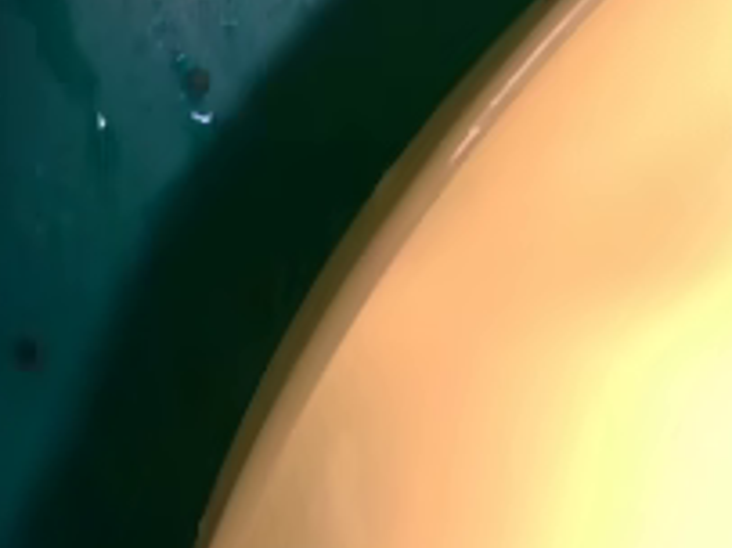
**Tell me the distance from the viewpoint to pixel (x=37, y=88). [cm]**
Pixel (x=37, y=88) sits about 7.9 cm away.

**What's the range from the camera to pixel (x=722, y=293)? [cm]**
Depth: 10.3 cm.

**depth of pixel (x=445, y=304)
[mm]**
Depth: 93 mm.

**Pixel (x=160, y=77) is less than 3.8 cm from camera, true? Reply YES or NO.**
NO

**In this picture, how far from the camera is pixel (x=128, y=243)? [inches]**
Depth: 3.3 in.

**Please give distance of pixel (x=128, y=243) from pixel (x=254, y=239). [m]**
roughly 0.010 m

